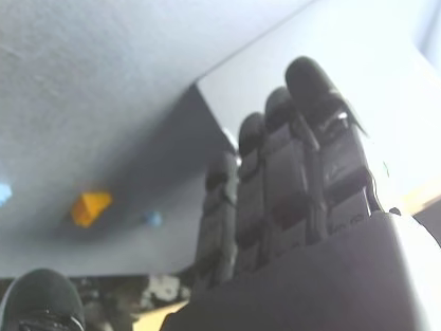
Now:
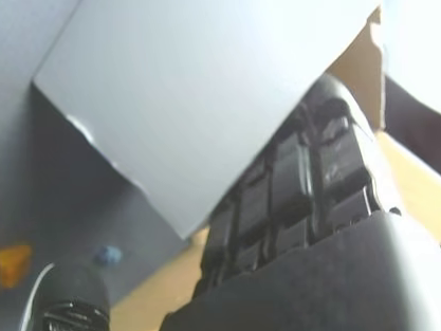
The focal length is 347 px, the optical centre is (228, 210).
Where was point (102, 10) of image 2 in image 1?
[279, 53]
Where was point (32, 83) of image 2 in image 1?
[193, 82]
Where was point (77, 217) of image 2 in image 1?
[153, 183]
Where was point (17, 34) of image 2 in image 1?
[207, 47]
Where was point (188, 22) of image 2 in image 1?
[352, 101]
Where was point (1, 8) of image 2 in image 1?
[210, 28]
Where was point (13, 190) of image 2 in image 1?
[128, 153]
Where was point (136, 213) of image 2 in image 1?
[192, 191]
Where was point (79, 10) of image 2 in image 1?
[258, 42]
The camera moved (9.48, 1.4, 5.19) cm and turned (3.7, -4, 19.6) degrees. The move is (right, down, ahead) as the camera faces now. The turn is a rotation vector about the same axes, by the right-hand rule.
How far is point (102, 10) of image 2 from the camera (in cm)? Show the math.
Match in image 1: (279, 53)
Lens distortion: small
Without the rotation = (279, 53) rotated by (-3.7, 4, -19.6) degrees = (251, 66)
Parallax in x = 251 - 102 = 149 px
Pixels from centre = 251 - 228 = 23 px
Depth = (focal length · move right - pixels from centre · move ahead) / parallax = (347 · 9.48 - 23 · 5.19) / 149 = (3289.56 - 119.37) / 149 = 3170.19 / 149 = 21.3 cm
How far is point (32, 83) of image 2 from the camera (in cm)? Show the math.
Match in image 1: (193, 82)
Lens distortion: small
Without the rotation = (193, 82) rotated by (-3.7, 4, -19.6) degrees = (181, 122)
Parallax in x = 181 - 32 = 149 px
Pixels from centre = 181 - 228 = -47 px
Depth = (focal length · move right - pixels from centre · move ahead) / parallax = (347 · 9.48 - (-47) · 5.19) / 149 = (3289.56 - (-243.93)) / 149 = 3533.49 / 149 = 23.7 cm
